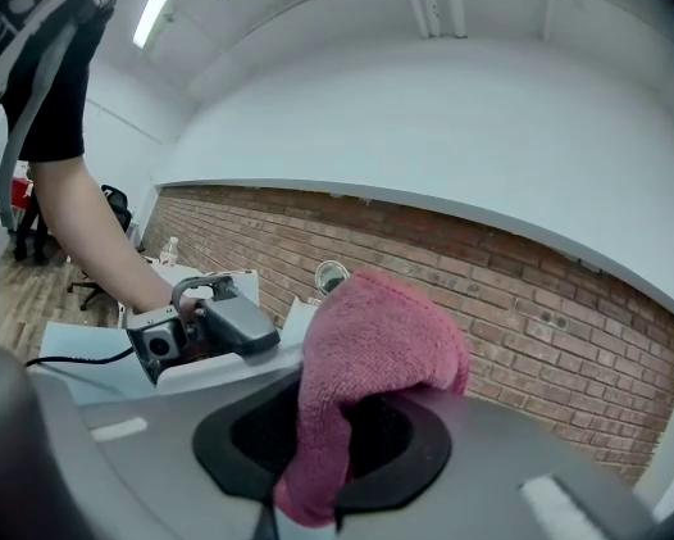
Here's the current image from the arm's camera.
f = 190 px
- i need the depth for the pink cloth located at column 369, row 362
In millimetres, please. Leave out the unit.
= 75
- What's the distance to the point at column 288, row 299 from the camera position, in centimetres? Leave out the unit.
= 87.1
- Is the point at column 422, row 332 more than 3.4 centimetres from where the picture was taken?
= yep
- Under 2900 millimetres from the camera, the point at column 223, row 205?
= yep
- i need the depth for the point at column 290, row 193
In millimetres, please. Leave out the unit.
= 1025
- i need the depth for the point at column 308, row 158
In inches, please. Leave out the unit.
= 33.0
